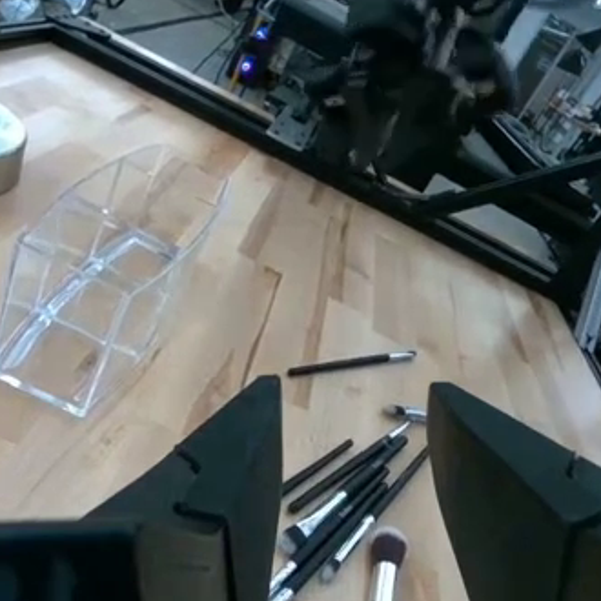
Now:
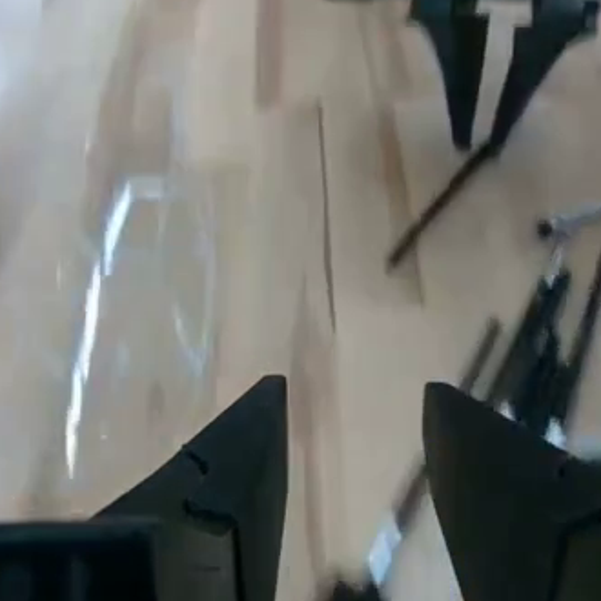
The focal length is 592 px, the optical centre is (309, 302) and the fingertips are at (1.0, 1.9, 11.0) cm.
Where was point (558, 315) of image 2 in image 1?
[392, 458]
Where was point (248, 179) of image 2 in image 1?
[218, 281]
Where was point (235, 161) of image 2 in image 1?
[213, 268]
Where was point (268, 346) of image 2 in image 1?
[191, 374]
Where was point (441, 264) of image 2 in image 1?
[325, 395]
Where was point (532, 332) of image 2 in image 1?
[374, 458]
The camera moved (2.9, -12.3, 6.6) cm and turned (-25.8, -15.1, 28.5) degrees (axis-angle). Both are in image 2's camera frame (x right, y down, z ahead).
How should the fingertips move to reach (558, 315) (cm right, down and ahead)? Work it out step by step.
Match in image 1: (392, 458)
Lens distortion: small
Without the rotation = (392, 458) rotated by (25.8, 15.1, -28.5) degrees = (561, 92)
Parallax in y = 92 - 315 = -223 px
Pixels from centre = 92 - 302 = -210 px
Depth = (focal length · move down - pixels from centre · move ahead) / parallax = (592 · (-12.3) - (-210) · 6.6) / (-223) = (-7281.6 - (-1386)) / (-223) = -5895.6 / (-223) = 26.4 cm
Right of the camera = (x - centre x) · depth / focal length = (558 - 309) · 26.4 / 592 = 11.1 cm
Down from the camera = (y - centre y) · depth / focal length = (315 - 302) · 26.4 / 592 = 0.6 cm
From the fingertips = (right, down, depth) - fingertips = (11.1, 0.6, 26.4) - (1.0, 1.9, 11.0) = (10.1, -1.3, 15.4) cm
Is that point where the fingertips would close? no
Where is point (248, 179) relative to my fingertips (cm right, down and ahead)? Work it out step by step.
Match in image 1: (218, 281)
Lens distortion: small
Without the rotation = (218, 281) rotated by (25.8, 15.1, -28.5) degrees = (300, 15)
Parallax in y = 15 - 179 = -164 px
Pixels from centre = 15 - 302 = -287 px
Depth = (focal length · move down - pixels from centre · move ahead) / parallax = (592 · (-12.3) - (-287) · 6.6) / (-164) = (-7281.6 - (-1894.2)) / (-164) = -5387.4 / (-164) = 32.8 cm
Right of the camera = (x - centre x) · depth / focal length = (248 - 309) · 32.8 / 592 = -3.4 cm
Down from the camera = (y - centre y) · depth / focal length = (179 - 302) · 32.8 / 592 = -6.8 cm
From the fingertips = (right, down, depth) - fingertips = (-3.4, -6.8, 32.8) - (1.0, 1.9, 11.0) = (-4.4, -8.7, 21.8) cm
Is that point where the fingertips would close? no
